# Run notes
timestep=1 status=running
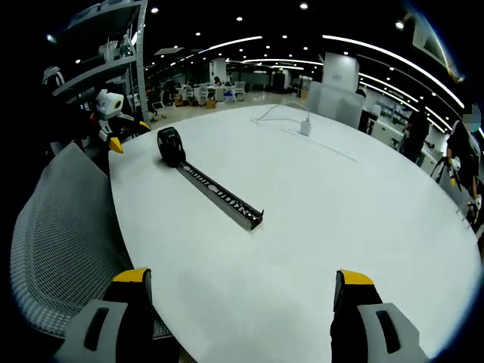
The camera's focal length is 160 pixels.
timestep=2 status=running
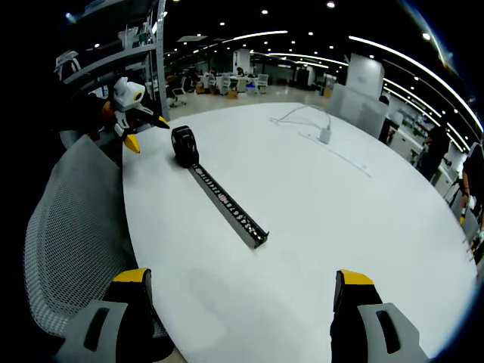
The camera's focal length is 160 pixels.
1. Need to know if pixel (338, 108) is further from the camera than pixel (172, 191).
Yes.
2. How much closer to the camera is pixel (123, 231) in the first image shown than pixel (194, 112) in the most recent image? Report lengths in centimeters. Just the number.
262.7
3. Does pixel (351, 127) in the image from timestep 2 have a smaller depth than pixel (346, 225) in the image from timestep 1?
No.
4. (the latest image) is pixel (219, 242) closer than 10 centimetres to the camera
No.
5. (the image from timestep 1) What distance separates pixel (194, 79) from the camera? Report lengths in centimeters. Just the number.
426.3
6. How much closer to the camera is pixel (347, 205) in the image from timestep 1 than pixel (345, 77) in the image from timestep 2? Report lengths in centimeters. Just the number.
305.6
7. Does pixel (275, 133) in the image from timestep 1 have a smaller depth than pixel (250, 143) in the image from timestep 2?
No.
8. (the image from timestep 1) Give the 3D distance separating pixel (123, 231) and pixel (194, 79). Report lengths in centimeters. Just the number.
584.6
